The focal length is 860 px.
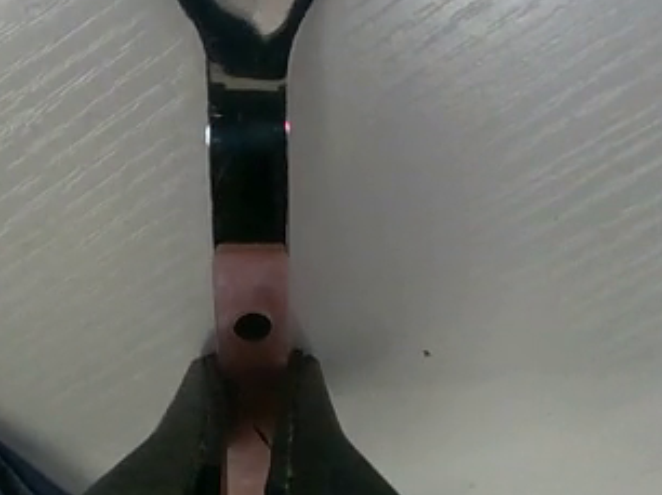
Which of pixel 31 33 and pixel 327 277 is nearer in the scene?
pixel 31 33

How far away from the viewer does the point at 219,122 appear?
115 mm

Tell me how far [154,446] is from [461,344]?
0.069m

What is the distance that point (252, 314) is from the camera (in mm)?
133

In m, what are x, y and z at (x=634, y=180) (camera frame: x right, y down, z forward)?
(0.049, -0.011, 0.139)

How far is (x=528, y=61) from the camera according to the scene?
12.7 centimetres

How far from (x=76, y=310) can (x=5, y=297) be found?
0.012 metres

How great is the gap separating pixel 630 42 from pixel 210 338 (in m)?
0.082

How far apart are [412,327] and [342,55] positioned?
0.051 metres

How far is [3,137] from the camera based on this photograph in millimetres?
124

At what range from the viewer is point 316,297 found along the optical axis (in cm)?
14.3

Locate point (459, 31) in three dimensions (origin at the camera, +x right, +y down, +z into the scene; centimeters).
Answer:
(1.8, -3.1, 12.3)

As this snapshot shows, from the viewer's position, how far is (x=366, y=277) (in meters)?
0.143

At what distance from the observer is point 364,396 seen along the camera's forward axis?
0.510ft

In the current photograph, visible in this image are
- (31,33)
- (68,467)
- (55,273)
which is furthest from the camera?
(68,467)

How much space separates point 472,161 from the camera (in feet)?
0.441

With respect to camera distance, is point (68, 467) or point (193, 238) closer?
point (193, 238)

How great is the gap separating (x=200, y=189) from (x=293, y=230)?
0.016 metres

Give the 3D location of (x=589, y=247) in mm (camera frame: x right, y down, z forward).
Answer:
(43, 0, 145)

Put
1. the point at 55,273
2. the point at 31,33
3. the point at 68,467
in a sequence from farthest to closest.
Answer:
the point at 68,467, the point at 55,273, the point at 31,33

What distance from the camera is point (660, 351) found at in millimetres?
159

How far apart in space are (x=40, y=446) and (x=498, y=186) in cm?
9.5

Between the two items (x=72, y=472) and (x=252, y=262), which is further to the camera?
(x=72, y=472)
